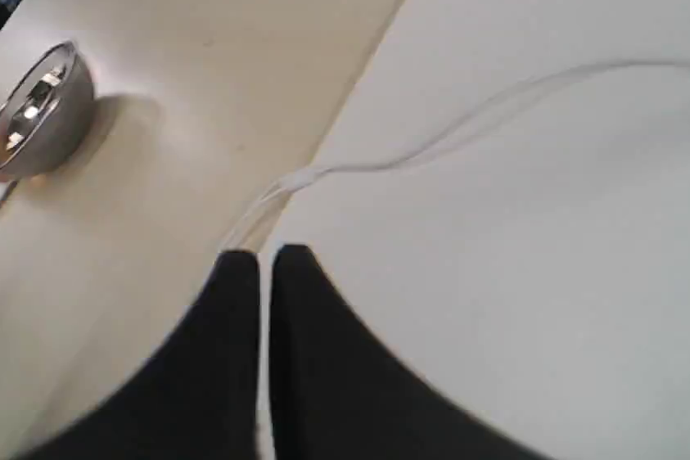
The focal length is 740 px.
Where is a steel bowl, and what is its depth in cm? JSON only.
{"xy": [38, 128], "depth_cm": 101.4}
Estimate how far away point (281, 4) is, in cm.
87.8
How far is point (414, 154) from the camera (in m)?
0.568
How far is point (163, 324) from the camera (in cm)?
68.3
